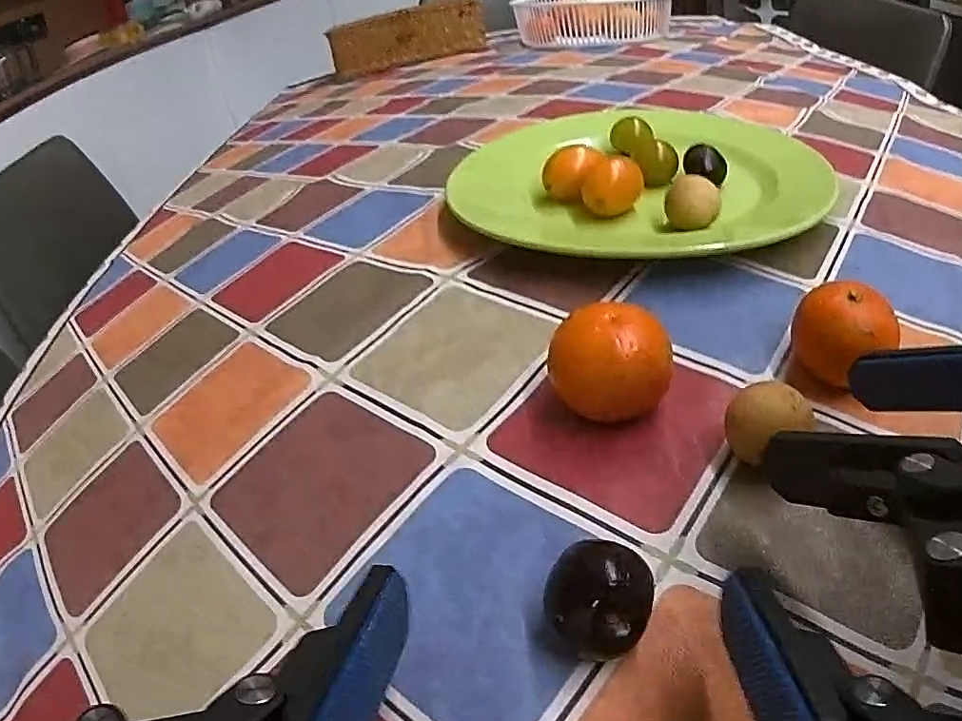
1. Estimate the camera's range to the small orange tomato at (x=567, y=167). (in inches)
approx. 11.2 inches
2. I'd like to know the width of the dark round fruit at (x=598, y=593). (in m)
approx. 0.024 meters
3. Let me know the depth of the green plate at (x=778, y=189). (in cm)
approx. 28.4 centimeters
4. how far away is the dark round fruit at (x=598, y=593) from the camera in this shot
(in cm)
approx. 12.4 centimeters
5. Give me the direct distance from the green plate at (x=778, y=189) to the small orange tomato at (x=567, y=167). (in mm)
approx. 114 millimeters
